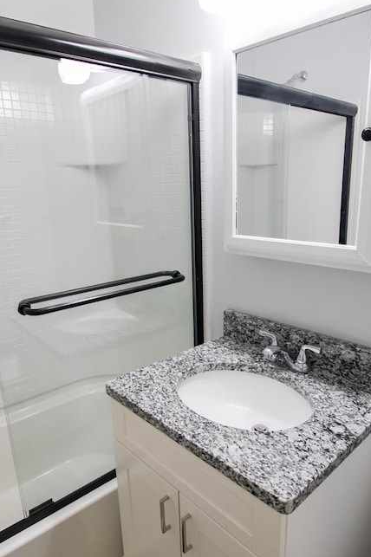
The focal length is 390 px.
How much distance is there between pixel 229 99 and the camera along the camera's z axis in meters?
1.25

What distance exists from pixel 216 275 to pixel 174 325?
34 centimetres

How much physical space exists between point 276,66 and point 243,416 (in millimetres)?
1017

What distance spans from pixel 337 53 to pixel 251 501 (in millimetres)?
1066

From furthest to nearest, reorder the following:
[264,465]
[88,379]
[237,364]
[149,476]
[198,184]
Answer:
[88,379] → [198,184] → [237,364] → [149,476] → [264,465]

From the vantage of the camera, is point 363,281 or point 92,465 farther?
point 92,465

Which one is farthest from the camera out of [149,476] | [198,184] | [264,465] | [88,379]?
[88,379]

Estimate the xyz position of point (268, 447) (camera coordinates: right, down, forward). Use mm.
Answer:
(180, 367, 821)

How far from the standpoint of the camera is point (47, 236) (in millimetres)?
1659

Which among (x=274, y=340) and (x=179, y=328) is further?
(x=179, y=328)

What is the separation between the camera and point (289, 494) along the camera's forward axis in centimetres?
69

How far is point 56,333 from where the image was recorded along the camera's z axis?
1658 mm

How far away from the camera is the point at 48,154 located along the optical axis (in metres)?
1.59

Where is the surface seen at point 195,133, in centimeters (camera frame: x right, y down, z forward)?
(4, -53, 145)

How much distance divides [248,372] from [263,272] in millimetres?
340

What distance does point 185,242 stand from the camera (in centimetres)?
159

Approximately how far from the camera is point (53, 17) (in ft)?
5.75

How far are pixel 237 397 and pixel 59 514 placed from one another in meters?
0.72

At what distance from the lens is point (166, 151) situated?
1571 millimetres

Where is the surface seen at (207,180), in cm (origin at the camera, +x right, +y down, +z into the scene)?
(8, -36, 145)

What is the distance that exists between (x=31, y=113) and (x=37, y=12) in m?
0.55

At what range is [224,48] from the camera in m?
1.27
